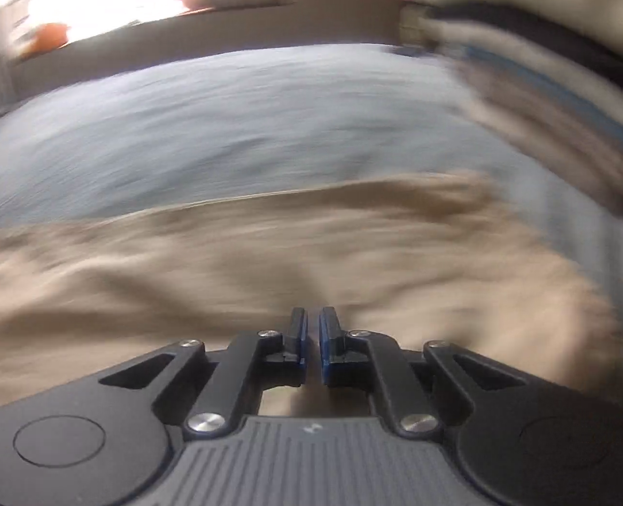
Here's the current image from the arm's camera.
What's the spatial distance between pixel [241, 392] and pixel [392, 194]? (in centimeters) 18.9 cm.
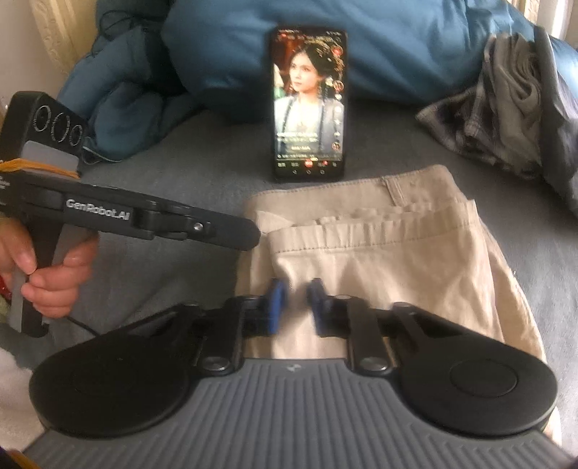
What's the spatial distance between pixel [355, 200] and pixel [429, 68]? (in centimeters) 22.0 cm.
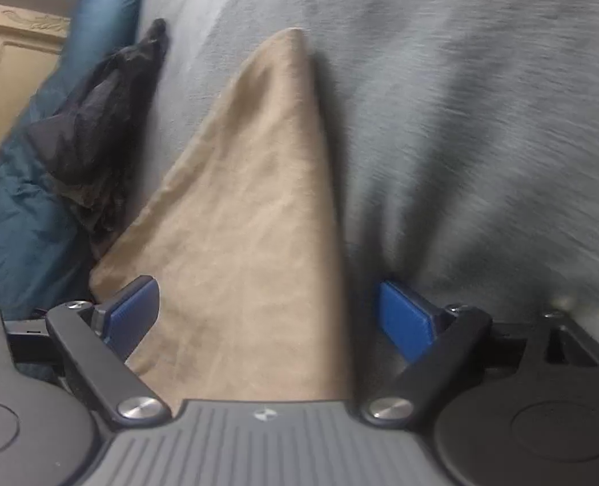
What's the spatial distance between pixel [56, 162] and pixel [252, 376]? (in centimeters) 48.1 cm.
